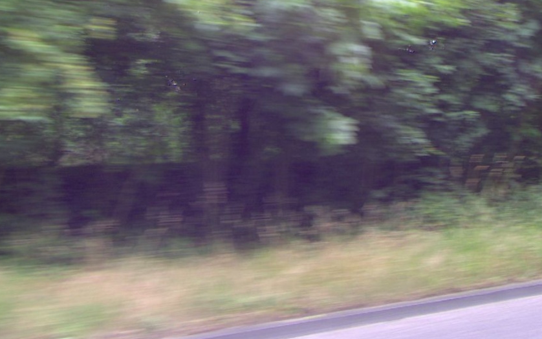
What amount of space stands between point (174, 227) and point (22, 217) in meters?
2.00

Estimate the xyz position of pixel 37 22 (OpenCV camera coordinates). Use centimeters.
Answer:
(-178, -108, 471)

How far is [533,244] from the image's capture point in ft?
24.4

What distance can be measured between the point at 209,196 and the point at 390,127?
2.51 meters

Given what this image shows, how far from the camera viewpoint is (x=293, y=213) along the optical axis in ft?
27.9

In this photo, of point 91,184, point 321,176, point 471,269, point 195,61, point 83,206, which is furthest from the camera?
point 321,176

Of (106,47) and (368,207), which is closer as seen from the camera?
(106,47)

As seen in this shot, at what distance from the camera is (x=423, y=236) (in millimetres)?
8297

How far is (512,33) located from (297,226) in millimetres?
4066

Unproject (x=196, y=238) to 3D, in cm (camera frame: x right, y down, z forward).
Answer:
(-93, 81, 791)

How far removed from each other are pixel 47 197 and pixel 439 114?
19.0 feet

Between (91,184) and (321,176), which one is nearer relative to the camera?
(91,184)

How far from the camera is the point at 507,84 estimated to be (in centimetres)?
957

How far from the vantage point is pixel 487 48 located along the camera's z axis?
9.01 m

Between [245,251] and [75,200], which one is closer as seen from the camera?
[245,251]

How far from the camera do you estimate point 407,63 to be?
334 inches

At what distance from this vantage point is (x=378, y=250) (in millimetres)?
6713

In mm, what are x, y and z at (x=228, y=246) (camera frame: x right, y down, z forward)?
(-504, 871, 7521)

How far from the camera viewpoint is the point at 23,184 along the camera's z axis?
22.5 feet

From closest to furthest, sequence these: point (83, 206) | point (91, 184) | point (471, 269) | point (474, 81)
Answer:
point (471, 269), point (83, 206), point (91, 184), point (474, 81)

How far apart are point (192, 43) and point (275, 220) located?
274 cm

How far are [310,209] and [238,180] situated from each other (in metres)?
1.02

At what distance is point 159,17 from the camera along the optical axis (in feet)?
21.6
